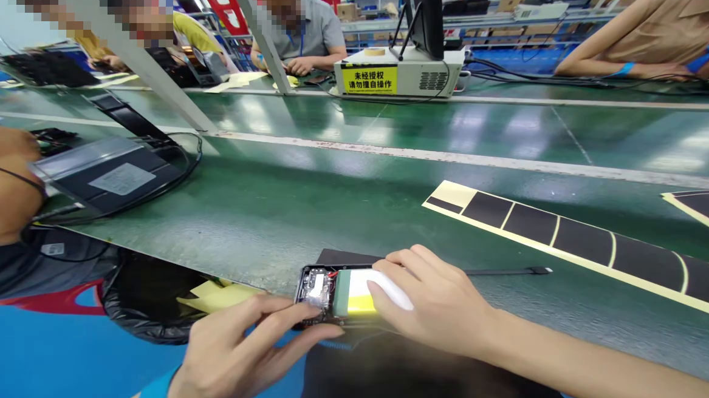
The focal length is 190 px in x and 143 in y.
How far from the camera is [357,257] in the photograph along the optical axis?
272 millimetres

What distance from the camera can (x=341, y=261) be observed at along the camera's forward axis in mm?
270

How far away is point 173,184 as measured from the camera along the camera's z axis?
0.46 m

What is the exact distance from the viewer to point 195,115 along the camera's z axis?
0.57 meters

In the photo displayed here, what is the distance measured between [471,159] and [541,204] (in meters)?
0.18

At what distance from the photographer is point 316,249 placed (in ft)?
0.94

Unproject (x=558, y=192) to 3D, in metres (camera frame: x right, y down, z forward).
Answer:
(0.373, -0.017, 0.327)

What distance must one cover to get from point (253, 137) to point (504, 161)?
2.201ft

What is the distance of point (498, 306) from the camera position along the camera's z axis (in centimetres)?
20.8

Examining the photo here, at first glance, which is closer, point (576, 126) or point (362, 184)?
point (362, 184)

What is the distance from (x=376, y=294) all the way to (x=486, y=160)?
424 mm

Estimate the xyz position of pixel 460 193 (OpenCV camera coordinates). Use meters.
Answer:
(0.197, -0.012, 0.340)

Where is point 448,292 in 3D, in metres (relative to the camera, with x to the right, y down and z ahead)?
(0.075, 0.100, 0.144)

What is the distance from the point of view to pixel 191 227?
35.4 cm

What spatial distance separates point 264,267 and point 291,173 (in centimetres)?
26.0

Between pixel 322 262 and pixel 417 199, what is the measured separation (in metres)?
0.21

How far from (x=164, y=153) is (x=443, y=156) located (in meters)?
0.68

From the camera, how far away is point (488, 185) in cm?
35.7

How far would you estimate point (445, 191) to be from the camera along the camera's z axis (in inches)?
13.73

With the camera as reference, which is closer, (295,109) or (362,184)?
(362,184)
